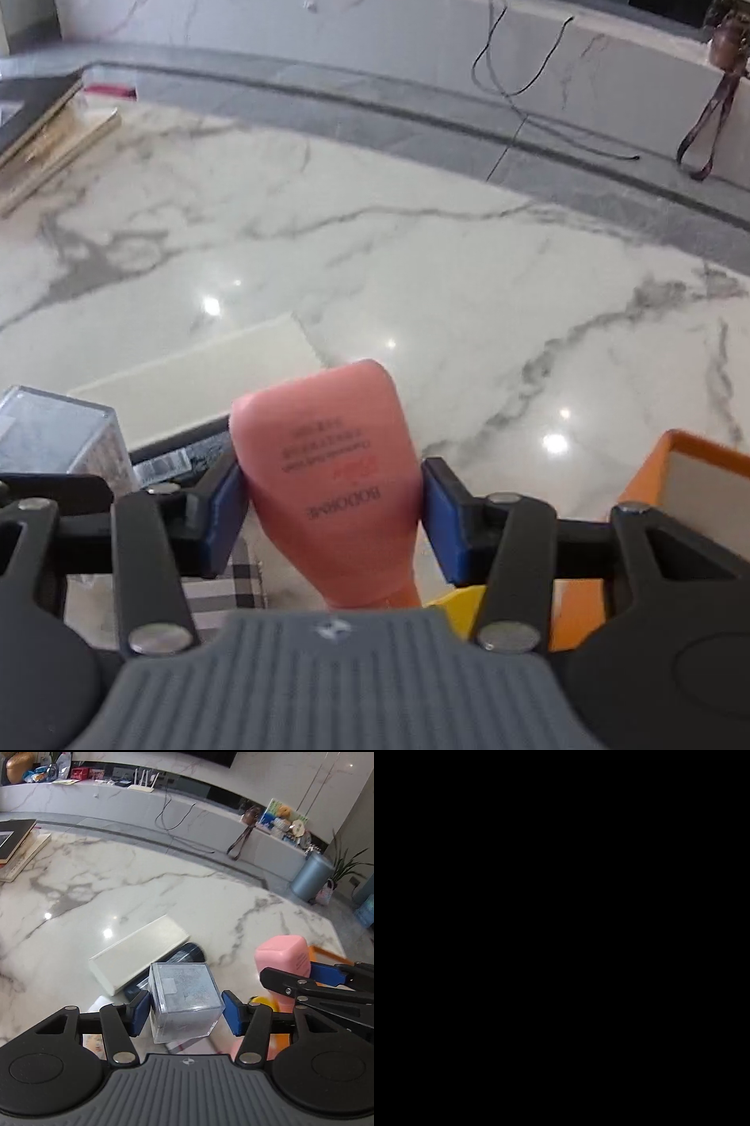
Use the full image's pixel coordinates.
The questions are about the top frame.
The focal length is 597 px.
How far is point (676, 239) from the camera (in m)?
1.178
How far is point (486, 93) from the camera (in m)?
1.597
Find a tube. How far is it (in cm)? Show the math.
Pixel: (337, 482)
Opposite edges: (259, 524), (420, 471)
Size in pixels = √((420 − 259)² + (524 − 471)²) = 169 px
True size ≈ 3.8 cm
Distance from the camera = focal length × true size / size in pixels = 597 × 3.8 / 169 = 13.4 cm
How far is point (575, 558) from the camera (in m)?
0.085
